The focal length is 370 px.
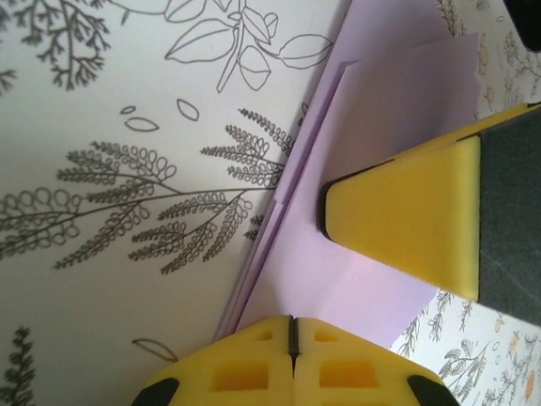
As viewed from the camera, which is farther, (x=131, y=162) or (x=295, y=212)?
(x=295, y=212)

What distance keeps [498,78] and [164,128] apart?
0.608ft

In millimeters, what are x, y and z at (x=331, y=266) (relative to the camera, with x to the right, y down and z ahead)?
(18, 19, 108)

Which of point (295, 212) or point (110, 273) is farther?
point (295, 212)

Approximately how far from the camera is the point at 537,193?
7.2 cm

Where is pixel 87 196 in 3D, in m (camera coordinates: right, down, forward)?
(-0.032, -0.001, 0.065)

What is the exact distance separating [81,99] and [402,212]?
6.8cm

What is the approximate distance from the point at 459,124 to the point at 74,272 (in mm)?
156

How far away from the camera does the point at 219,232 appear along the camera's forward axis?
0.083 meters

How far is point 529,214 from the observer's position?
2.84 inches

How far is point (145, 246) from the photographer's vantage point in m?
0.072

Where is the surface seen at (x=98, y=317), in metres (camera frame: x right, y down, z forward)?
(-0.031, 0.021, 0.067)

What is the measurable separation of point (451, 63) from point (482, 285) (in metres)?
0.109

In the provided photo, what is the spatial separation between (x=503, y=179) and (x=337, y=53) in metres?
0.056

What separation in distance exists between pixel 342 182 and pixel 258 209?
23 mm

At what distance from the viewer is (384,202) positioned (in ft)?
0.281

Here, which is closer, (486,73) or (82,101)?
(82,101)

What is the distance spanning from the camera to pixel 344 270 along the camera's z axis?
0.112 metres

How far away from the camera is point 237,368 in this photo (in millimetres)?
73

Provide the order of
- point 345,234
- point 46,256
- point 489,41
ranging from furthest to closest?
point 489,41 → point 345,234 → point 46,256

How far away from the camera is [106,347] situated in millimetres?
69

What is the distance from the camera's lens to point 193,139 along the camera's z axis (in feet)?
0.253

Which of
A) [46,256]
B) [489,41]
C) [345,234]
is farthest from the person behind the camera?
[489,41]
